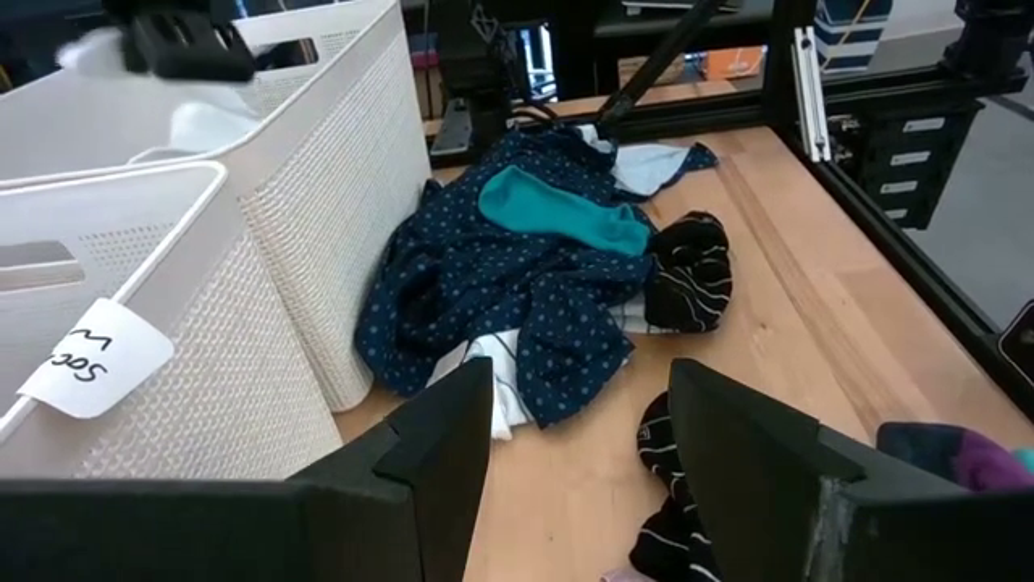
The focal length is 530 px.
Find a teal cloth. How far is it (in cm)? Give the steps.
Pixel: (533, 209)
Edge pixels: (483, 188), (646, 243)
Apparent span = sqrt((646 - 483)^2 + (243 - 188)^2) = 172 px
Real span: about 18.6 cm
Distance = focal length * real span / apparent span = 530 * 18.6 / 172 = 57.3 cm
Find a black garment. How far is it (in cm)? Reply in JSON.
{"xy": [687, 291], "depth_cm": 42.5}
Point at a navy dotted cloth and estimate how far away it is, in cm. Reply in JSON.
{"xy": [475, 280], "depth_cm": 51.1}
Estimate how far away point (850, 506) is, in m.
0.053
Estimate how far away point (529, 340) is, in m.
0.424
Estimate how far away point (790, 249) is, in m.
0.525
